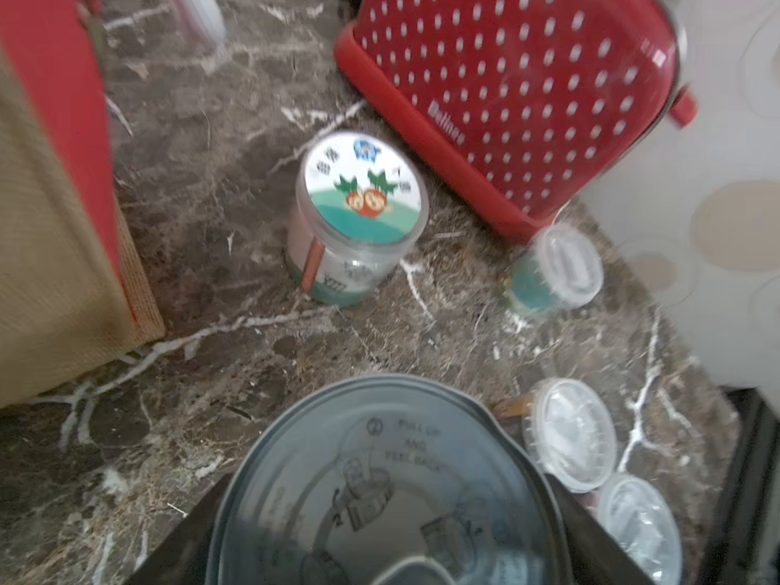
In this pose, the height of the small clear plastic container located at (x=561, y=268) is 6.5 cm.
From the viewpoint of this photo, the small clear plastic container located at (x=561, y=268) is 30.1 cm away.
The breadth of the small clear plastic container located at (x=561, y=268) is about 6.4 cm.
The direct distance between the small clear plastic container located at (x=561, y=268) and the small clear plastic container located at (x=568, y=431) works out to 12.5 cm.
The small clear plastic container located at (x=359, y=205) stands 8.7 cm high.
